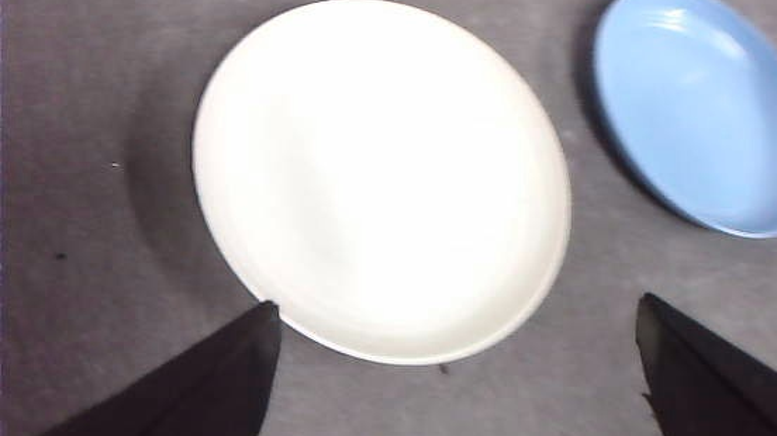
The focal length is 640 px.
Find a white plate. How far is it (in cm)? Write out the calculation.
Location: (380, 175)
Endpoints: (231, 49), (533, 311)
Span in pixels = √((533 - 231)² + (311 - 49)²) = 400 px
Physical span ≈ 20.3 cm
Distance from the camera = focal length · physical span / span in pixels = 640 · 20.3 / 400 = 32.5 cm
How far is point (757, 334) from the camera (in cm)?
42.5
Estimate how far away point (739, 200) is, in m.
0.461
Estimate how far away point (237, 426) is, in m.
0.104
